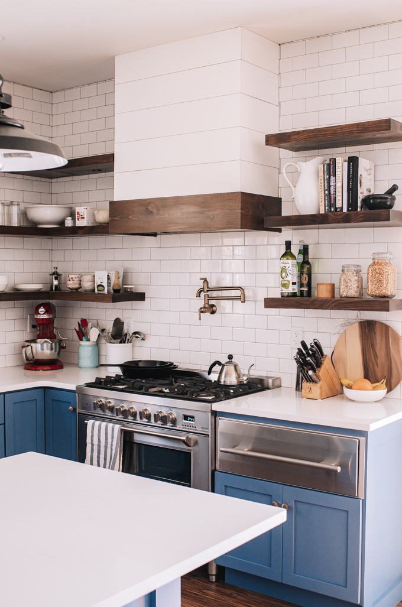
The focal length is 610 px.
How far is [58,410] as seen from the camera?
13.2 ft

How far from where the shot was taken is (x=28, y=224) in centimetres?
486

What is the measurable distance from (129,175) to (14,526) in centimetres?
266

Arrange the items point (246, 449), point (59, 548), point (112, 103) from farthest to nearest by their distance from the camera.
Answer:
point (112, 103) → point (246, 449) → point (59, 548)

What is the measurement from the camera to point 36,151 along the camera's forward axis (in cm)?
171

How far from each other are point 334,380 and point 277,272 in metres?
0.76

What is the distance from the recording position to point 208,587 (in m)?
3.30

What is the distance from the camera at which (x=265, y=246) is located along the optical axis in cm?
381

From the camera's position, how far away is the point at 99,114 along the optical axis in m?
4.62

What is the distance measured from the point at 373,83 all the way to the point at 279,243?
1038mm

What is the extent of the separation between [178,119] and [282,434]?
1.93 metres

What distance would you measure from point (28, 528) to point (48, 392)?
251 cm

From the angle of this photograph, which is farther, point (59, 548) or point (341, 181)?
point (341, 181)

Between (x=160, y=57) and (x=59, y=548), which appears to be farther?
(x=160, y=57)

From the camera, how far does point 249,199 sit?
344 cm

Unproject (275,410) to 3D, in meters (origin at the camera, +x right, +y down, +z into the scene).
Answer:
(0.37, 0.54, 3.07)

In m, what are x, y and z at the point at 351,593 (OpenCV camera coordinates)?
(0.69, 1.32, 2.80)

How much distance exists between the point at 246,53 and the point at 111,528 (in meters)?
2.75

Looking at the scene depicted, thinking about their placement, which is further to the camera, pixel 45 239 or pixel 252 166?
pixel 45 239

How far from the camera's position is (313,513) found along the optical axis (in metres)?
2.92

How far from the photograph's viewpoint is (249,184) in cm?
348

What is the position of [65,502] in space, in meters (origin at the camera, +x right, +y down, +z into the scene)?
(-0.40, 0.59, 1.82)

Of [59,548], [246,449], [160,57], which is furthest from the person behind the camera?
[160,57]
